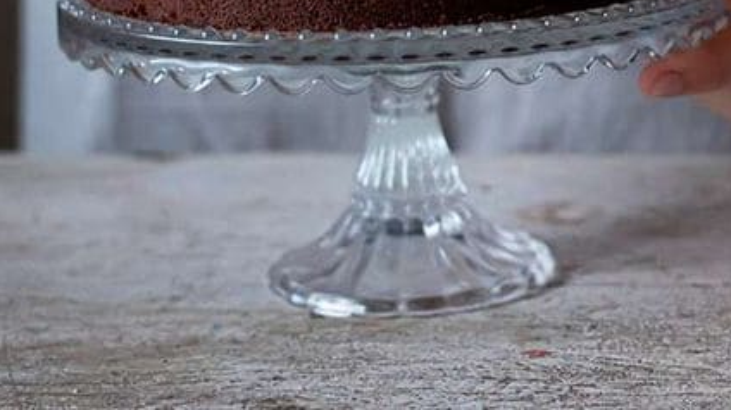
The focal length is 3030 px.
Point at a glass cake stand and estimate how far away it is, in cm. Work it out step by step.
Location: (404, 140)
Opposite edges: (69, 55), (726, 19)
Apparent size = √((726 − 69)² + (55 − 19)²) = 658 px
Real size ≈ 23.4 cm
Depth = focal length × real size / apparent size = 3030 × 23.4 / 658 = 107.8 cm
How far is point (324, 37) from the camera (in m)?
1.03
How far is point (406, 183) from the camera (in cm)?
112.7
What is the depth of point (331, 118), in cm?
142.3
